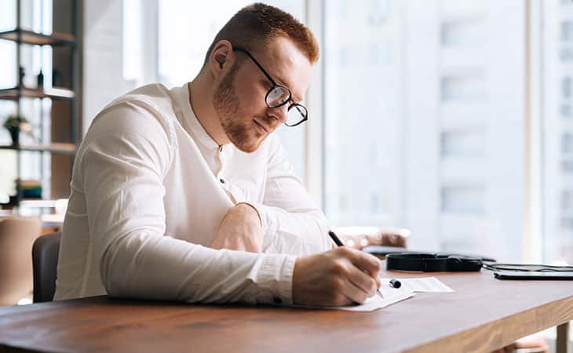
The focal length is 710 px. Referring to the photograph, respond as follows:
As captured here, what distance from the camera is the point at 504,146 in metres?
4.64

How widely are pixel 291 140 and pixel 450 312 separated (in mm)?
4658

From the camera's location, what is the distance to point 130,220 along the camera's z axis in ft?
4.09

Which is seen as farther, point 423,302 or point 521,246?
point 521,246

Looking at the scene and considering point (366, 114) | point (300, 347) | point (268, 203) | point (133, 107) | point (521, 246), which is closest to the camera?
point (300, 347)

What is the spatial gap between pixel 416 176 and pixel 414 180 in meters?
0.04

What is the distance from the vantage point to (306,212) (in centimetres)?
192

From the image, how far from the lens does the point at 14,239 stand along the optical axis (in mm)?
3730

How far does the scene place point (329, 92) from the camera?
5652 millimetres

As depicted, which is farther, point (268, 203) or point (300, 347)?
point (268, 203)

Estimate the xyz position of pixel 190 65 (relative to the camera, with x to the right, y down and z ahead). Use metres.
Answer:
(-0.81, -0.93, 5.97)

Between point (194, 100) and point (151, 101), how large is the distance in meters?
0.19

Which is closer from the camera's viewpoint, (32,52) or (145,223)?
(145,223)

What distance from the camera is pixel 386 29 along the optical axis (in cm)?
527

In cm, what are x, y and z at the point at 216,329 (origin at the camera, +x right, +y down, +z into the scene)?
(-9, 20, 95)

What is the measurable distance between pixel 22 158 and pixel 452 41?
3589mm

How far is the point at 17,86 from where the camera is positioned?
514 centimetres

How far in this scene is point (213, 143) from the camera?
1.75 m

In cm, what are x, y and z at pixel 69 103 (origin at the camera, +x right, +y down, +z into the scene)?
(-175, -58, 571)

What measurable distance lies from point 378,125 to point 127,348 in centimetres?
461

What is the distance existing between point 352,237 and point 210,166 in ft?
5.12

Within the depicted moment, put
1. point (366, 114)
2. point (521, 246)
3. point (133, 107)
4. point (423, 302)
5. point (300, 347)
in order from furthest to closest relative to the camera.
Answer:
point (366, 114) → point (521, 246) → point (133, 107) → point (423, 302) → point (300, 347)

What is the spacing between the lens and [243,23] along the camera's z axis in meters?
1.69
